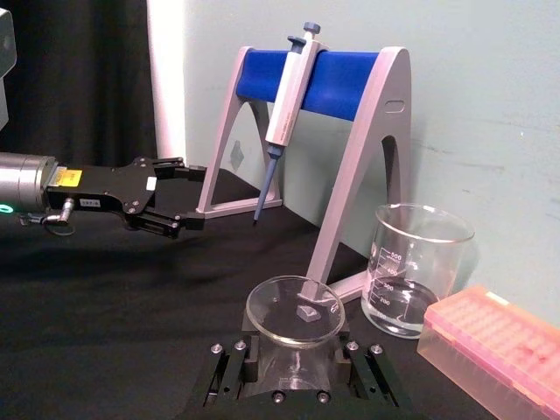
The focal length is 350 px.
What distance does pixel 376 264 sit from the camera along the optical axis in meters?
0.352

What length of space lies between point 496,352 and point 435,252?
3.61 inches

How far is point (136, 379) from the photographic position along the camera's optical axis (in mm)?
285

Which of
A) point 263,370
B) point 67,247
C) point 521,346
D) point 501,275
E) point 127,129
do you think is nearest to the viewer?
point 263,370

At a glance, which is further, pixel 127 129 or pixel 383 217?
pixel 127 129

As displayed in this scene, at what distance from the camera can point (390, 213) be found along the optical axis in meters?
0.386

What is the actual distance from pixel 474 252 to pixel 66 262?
1.584 feet

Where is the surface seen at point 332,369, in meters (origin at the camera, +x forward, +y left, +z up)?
(0.141, -0.022, -0.066)

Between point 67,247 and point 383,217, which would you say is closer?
point 383,217

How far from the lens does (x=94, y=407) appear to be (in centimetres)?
26.0

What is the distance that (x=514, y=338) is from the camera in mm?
291

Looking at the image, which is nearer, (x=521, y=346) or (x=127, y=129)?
(x=521, y=346)

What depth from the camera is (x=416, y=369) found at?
0.320 m

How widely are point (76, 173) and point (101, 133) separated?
680 mm

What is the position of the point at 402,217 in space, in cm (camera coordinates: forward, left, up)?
(38.9, -14.0, -0.8)

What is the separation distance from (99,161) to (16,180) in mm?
708

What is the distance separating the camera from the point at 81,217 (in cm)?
54.3

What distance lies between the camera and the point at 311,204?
0.604 metres

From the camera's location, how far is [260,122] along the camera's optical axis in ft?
1.919

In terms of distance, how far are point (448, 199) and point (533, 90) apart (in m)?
0.131

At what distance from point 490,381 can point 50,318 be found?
405 mm

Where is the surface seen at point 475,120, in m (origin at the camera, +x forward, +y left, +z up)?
(0.350, -0.203, 0.092)

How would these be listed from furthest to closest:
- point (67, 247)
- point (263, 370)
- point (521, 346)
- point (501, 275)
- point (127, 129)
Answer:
point (127, 129)
point (67, 247)
point (501, 275)
point (521, 346)
point (263, 370)
